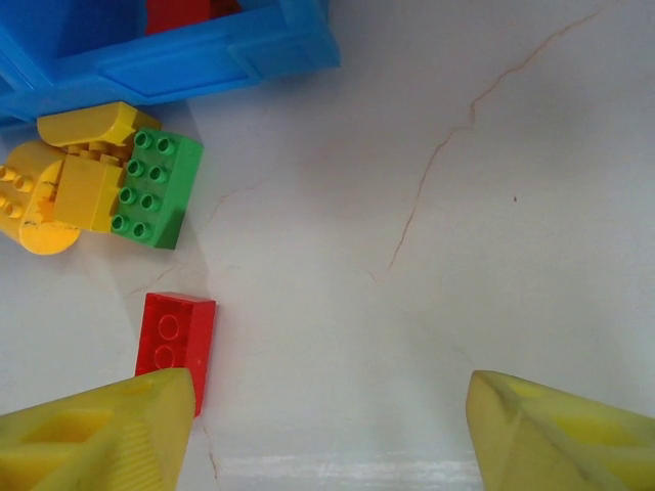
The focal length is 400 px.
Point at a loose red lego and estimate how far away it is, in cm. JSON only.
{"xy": [177, 343], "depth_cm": 20.7}
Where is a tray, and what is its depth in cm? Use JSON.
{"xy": [204, 56], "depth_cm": 18.6}
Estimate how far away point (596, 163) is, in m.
0.173
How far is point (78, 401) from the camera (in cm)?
7.3
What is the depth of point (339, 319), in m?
0.203
